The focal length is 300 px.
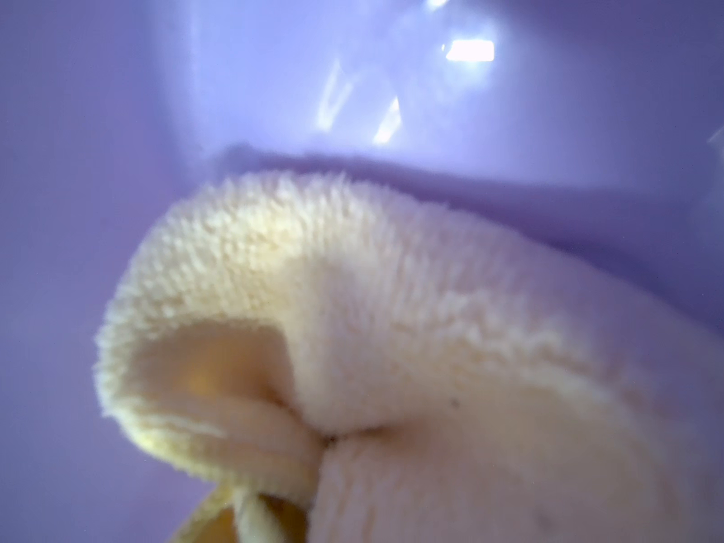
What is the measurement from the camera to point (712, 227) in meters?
0.059

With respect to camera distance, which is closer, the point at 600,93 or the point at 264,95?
the point at 600,93

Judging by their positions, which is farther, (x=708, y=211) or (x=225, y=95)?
(x=225, y=95)

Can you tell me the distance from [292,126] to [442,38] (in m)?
0.040

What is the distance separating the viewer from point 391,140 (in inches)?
2.88

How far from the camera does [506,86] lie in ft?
0.210

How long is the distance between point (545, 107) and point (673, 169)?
0.028 meters

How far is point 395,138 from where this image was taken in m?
0.073

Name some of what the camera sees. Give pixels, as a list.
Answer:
- cloth (364, 306)

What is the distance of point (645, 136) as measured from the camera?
5.8cm

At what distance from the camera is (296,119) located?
0.259 feet

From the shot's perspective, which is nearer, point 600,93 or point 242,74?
point 600,93

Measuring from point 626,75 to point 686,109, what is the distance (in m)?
0.012

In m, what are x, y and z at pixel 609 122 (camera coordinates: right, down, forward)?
(0.051, -0.029, 0.060)

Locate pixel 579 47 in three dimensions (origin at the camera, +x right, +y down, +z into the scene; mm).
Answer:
(43, -42, 58)

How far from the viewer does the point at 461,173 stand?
70 millimetres

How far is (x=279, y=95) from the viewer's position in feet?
0.258
